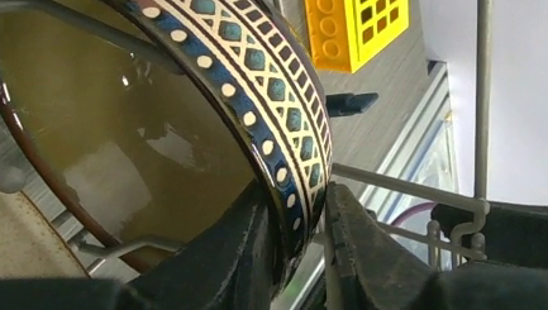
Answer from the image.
Query: need distance the spot at pixel column 253, row 115 to the spot at pixel column 405, row 165
A) 94.2 cm
B) 47.8 cm
Result: B) 47.8 cm
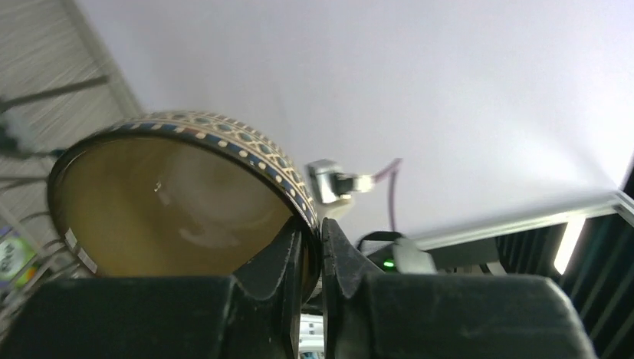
Query: need distance the spot at pixel column 38, row 126 to the spot at pixel column 423, row 266
A) 41.6 cm
B) 21.4 cm
Result: A) 41.6 cm
